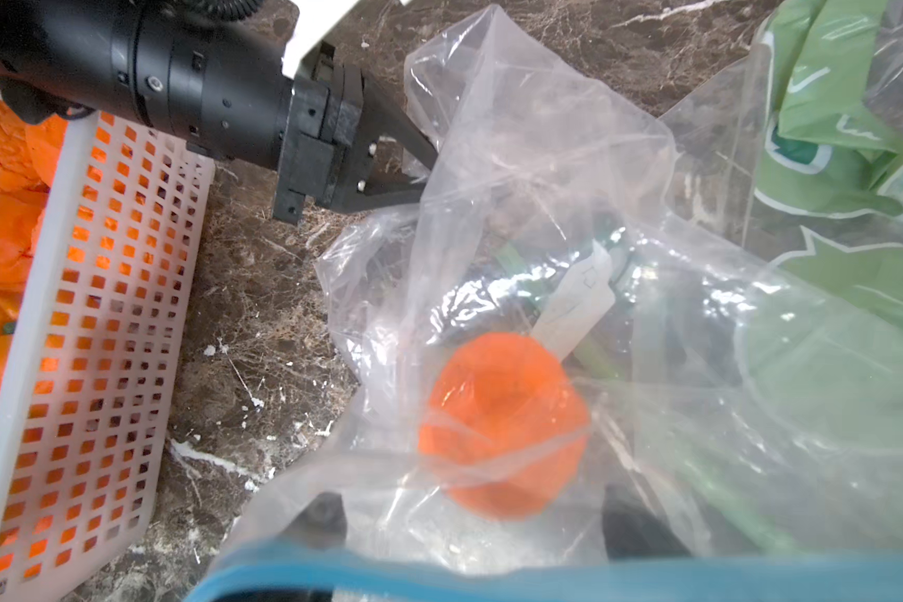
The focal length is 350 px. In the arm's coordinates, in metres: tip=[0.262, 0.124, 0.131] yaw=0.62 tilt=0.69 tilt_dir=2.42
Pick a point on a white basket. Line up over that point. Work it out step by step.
White basket: at (72, 455)
Where the gripper would land: (511, 441)
Gap right in the picture ≈ -0.231 m
Gap up in the picture ≈ -0.006 m
Picture right, in the arm's axes = (cos(yaw), sin(yaw)) = (cos(0.62), sin(0.62)) = (0.814, 0.581)
Picture up, in the arm's axes = (-sin(yaw), cos(yaw)) = (-0.581, 0.814)
Move = gap right × picture right + gap up × picture up = -0.231 × (0.814, 0.581) + (-0.006) × (-0.581, 0.814) = (-0.185, -0.139) m
New position = tip + move = (0.262, 0.124) + (-0.185, -0.139) = (0.077, -0.015) m
Distance to move = √((-0.185)² + (-0.139)²) = 0.231 m
Already lined up (within 0.02 m)? 0.231 ≥ 0.02, so no
